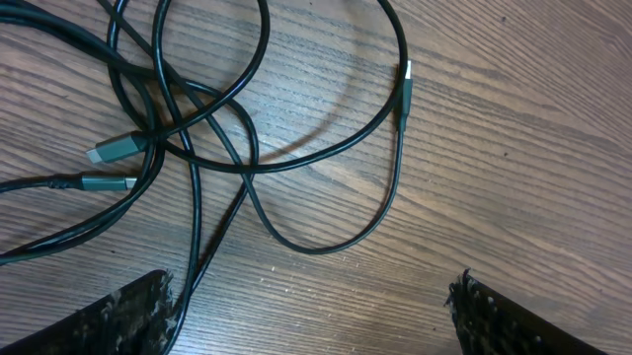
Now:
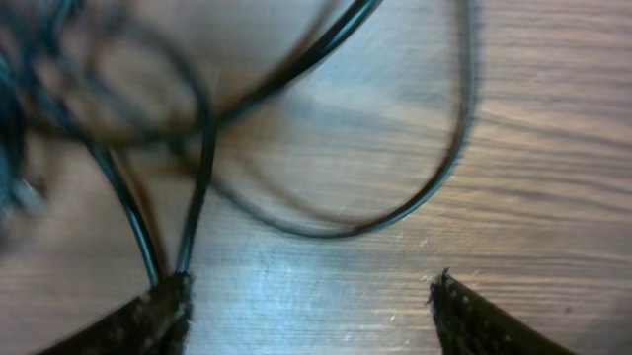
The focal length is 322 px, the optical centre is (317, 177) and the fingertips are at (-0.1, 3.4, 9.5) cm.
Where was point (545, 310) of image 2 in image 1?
[421, 326]
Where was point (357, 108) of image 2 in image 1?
[334, 178]
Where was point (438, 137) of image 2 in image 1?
[374, 203]
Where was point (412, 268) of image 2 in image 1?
[348, 281]
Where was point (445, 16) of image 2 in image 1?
[386, 140]
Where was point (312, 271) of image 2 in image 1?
[287, 272]
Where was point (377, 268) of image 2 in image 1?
[327, 277]
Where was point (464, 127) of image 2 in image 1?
[390, 199]
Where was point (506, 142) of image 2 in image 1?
[411, 213]
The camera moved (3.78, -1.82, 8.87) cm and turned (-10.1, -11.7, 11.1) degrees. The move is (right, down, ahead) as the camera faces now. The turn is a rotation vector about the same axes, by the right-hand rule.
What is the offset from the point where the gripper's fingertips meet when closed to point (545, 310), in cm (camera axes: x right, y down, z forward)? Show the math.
Same point in image 1: (421, 326)
Lens distortion: small
Corrected for the turn = (421, 326) rotated by (10.1, 11.7, -11.1) degrees = (514, 243)
Parallax in y = 243 - 310 = -67 px
Pixels from centre = 243 - 177 = 66 px
Depth = (focal length * move down - pixels from centre * move ahead) / parallax = (322 * (-1.82) - 66 * 8.87) / (-67) = (-586.04 - 585.42) / (-67) = -1171.46 / (-67) = 17.5 cm
Right of the camera ~ 12.6 cm
Down from the camera ~ 7.3 cm
From the fingertips = (right, down, depth) - fingertips = (12.6, 7.3, 17.5) - (-0.1, 3.4, 9.5) = (12.7, 3.9, 8.0) cm
Between the fingers? no
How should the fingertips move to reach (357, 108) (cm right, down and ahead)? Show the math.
Same point in image 1: (334, 178)
Lens distortion: small
Corrected for the turn = (334, 178) rotated by (10.1, 11.7, -11.1) degrees = (396, 110)
Parallax in x = 396 - 357 = 39 px
Pixels from centre = 396 - 317 = 79 px
Depth = (focal length * move right - pixels from centre * move ahead) / parallax = (322 * 3.78 - 79 * 8.87) / 39 = (1217.16 - 700.73) / 39 = 516.43 / 39 = 13.2 cm
Right of the camera = (x - centre x) * depth / focal length = (357 - 317) * 13.2 / 322 = 1.6 cm
Down from the camera = (y - centre y) * depth / focal length = (108 - 177) * 13.2 / 322 = -2.8 cm
From the fingertips = (right, down, depth) - fingertips = (1.6, -2.8, 13.2) - (-0.1, 3.4, 9.5) = (1.7, -6.2, 3.7) cm
Between the fingers? no
